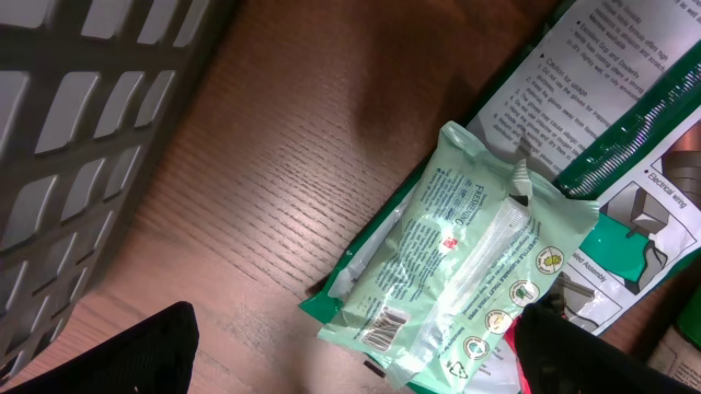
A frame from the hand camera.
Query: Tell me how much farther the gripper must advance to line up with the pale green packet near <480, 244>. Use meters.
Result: 0.065 meters
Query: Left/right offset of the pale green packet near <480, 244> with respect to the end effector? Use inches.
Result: right: 2.3 inches
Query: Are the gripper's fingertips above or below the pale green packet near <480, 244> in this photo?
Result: below
